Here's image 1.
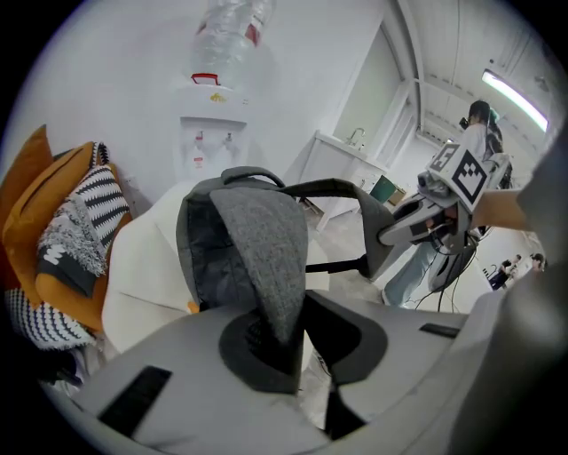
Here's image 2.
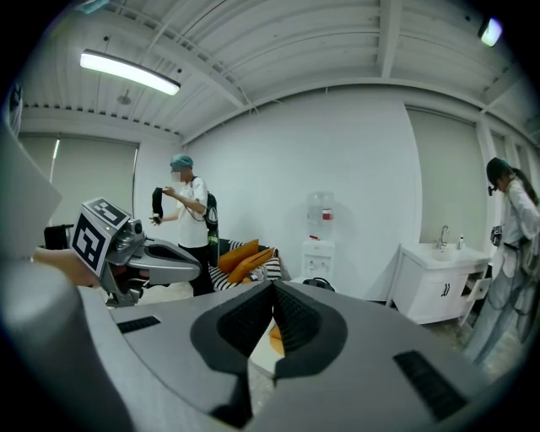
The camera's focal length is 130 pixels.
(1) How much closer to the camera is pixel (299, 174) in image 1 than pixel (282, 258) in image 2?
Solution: 35.1 centimetres
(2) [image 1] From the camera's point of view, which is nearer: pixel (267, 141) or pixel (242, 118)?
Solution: pixel (242, 118)
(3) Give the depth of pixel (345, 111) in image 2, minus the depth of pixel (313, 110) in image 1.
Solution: 28.3 centimetres
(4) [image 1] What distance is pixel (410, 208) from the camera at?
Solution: 18.3 centimetres
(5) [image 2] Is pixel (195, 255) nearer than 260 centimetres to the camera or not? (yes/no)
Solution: yes
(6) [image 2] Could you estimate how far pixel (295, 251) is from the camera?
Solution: 150.5 centimetres
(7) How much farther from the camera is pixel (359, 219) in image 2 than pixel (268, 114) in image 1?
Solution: 47.6 centimetres
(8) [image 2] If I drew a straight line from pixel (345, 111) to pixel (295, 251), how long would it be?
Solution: 179.4 centimetres
